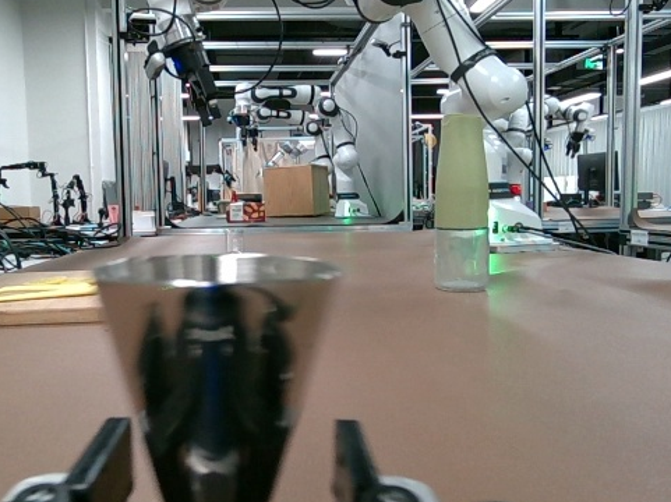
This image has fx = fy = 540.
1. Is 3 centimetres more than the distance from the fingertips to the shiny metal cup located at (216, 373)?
no
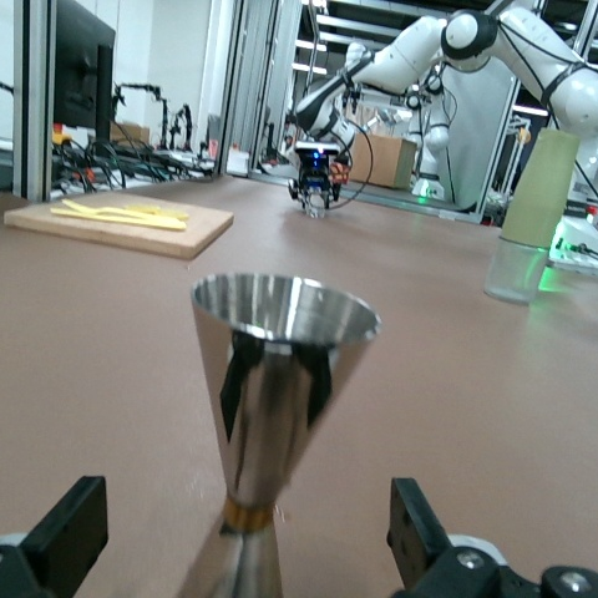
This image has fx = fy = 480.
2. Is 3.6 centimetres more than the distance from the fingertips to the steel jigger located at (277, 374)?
no
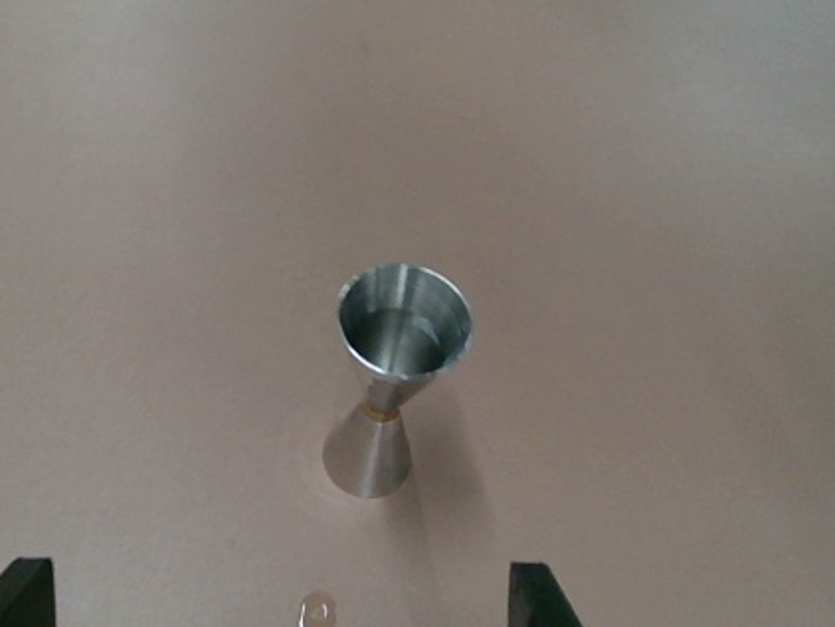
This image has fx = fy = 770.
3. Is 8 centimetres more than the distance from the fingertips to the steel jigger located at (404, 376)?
no
